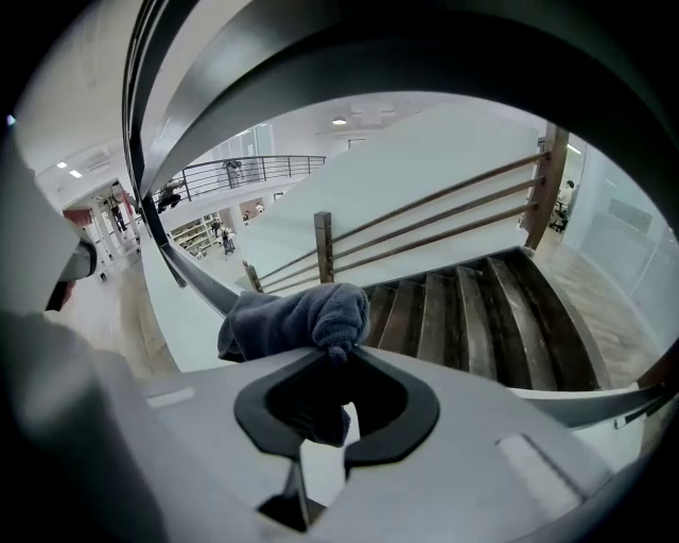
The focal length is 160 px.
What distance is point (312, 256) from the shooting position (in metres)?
2.139

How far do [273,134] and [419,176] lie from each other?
5.981m

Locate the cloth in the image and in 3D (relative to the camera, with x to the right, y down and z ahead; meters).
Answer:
[297,317], at (-0.031, 0.035, 0.109)

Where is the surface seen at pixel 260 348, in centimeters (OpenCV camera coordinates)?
(-6.4, 6.3, 11.1)

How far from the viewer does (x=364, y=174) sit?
1337 millimetres

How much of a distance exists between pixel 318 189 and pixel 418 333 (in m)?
1.652

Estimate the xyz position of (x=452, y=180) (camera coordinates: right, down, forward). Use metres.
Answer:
(0.858, -0.676, 1.018)

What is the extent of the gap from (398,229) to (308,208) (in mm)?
1059

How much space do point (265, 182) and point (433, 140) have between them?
5.223 meters

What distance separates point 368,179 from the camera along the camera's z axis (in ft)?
4.411

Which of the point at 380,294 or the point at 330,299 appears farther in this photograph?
the point at 380,294

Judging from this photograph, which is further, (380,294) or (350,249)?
(350,249)

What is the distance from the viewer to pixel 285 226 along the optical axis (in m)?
2.132

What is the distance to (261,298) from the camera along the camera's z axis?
0.129m

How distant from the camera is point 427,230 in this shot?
4.301 ft

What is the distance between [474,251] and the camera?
1153 mm

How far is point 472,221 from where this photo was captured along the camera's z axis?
107.8 centimetres

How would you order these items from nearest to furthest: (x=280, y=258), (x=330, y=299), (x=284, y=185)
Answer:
(x=330, y=299), (x=280, y=258), (x=284, y=185)
